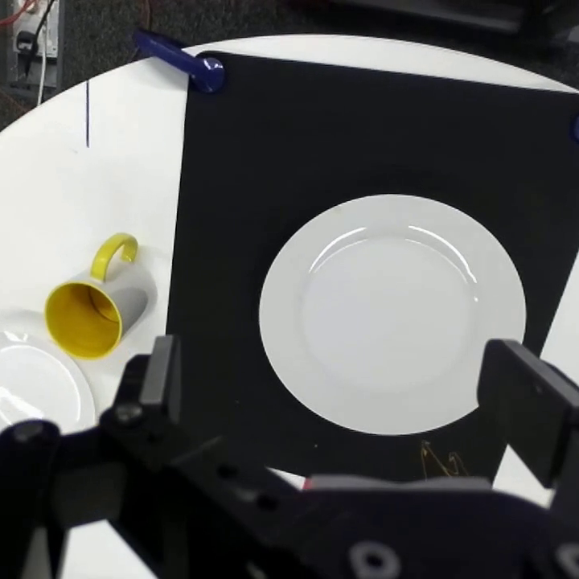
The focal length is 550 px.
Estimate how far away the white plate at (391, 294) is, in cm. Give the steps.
Physical size ≈ 24.1 cm
Edge pixels: (321, 415), (456, 210)
Size in pixels = √((456 - 321)² + (415 - 210)²) = 245 px
Depth = focal length · physical size / size in pixels = 550 · 24.1 / 245 = 54.1 cm
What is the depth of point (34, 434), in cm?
10.9
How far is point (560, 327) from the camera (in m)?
0.511
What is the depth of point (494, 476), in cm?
57.2
